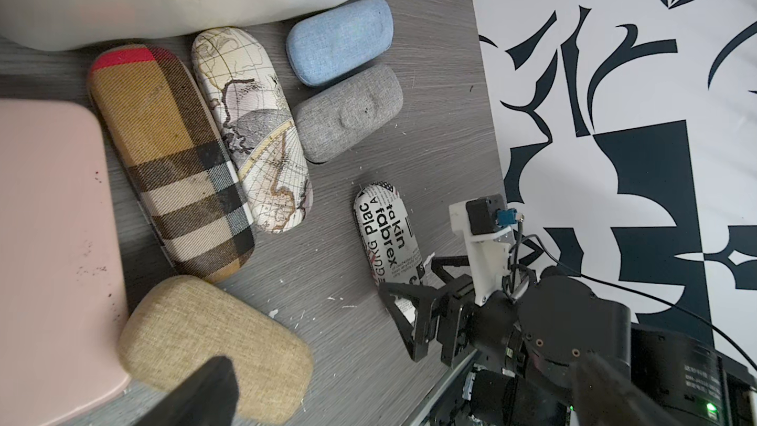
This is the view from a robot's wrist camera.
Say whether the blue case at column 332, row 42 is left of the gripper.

yes

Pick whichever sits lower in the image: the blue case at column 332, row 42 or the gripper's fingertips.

the gripper's fingertips

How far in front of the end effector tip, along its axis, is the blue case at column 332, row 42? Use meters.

0.296

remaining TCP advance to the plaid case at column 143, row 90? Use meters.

0.153

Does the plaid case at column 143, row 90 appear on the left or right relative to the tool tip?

left

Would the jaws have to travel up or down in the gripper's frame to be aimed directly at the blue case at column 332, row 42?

up

